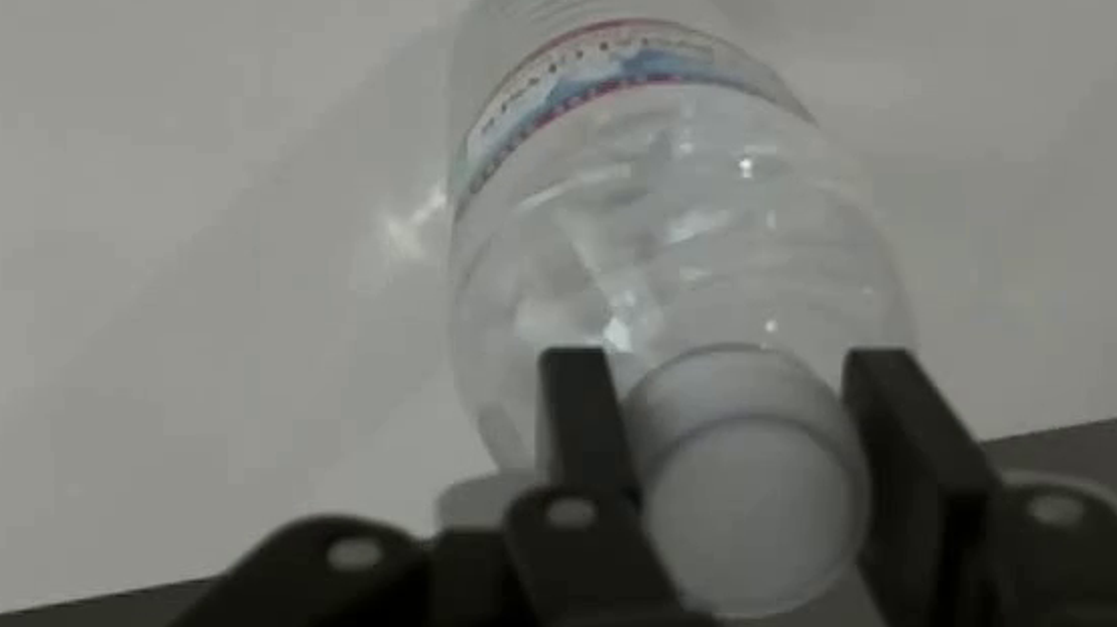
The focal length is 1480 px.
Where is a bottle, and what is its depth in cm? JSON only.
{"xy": [664, 210], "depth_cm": 19.8}
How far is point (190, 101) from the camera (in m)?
0.369
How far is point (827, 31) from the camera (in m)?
0.361
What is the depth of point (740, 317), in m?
0.183
